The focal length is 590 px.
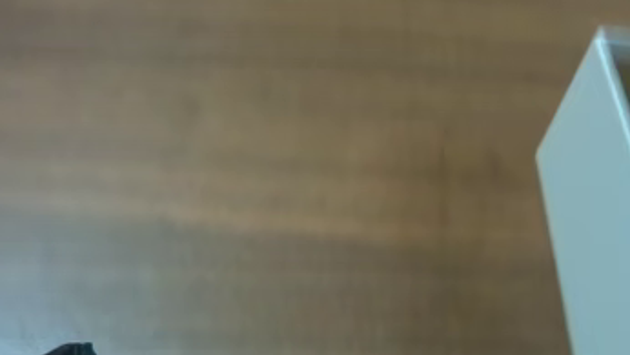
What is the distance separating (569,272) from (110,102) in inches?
11.80

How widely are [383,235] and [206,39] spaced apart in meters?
0.20

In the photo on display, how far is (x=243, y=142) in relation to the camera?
0.38 m

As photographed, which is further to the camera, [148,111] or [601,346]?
[148,111]

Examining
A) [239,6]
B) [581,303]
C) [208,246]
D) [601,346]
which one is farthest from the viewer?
[239,6]

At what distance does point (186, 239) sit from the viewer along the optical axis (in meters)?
0.34

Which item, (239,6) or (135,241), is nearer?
(135,241)

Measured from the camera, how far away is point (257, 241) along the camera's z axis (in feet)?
1.10

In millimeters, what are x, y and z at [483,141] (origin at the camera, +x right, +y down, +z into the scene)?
(114, -24, 388)

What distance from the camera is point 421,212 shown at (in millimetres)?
352

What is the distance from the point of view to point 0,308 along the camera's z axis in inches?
12.14

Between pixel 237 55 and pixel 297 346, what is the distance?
220 mm

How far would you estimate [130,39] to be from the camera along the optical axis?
43.5cm

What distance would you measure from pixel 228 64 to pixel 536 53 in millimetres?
236

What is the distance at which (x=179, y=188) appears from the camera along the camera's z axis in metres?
0.36

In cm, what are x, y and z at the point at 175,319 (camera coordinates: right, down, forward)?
(-6.8, 7.1, 30.7)

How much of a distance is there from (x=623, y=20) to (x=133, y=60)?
39.7 cm

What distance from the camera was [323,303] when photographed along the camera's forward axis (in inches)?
12.39

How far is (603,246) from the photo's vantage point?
275mm

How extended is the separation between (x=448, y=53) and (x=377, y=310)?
0.725ft

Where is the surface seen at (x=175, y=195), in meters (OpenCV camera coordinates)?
(-0.079, 0.010, 0.353)

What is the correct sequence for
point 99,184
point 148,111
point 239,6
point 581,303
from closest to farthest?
point 581,303 → point 99,184 → point 148,111 → point 239,6

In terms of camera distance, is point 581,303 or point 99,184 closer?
point 581,303
